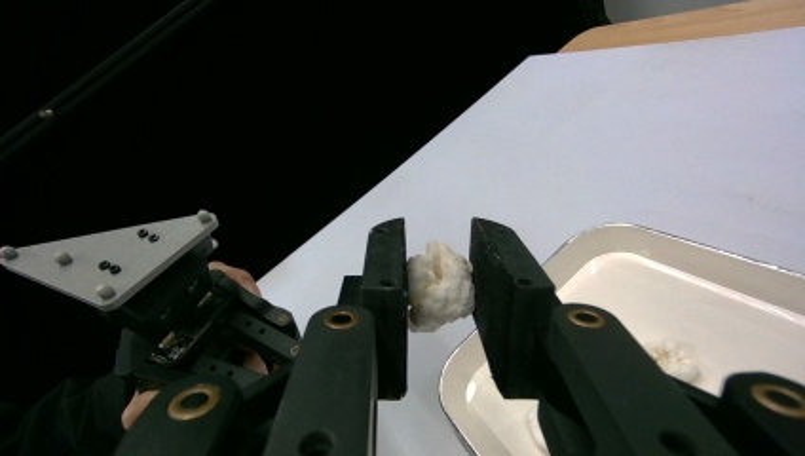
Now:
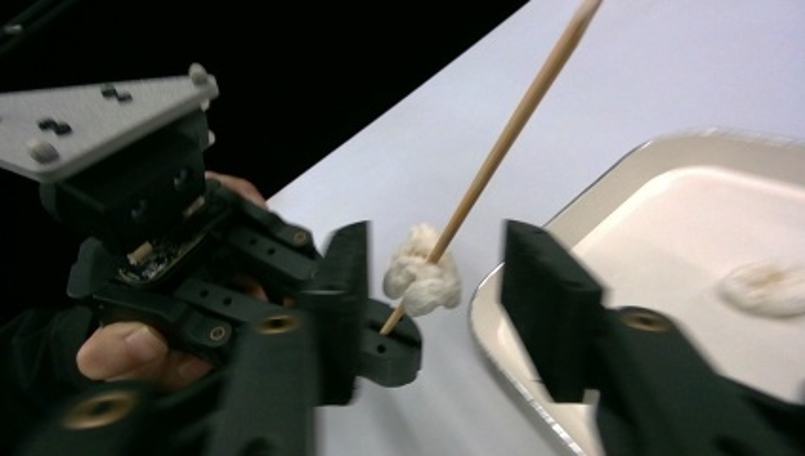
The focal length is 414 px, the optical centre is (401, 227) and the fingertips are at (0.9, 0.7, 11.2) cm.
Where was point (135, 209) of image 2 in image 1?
[163, 314]
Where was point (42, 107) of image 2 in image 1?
[98, 249]
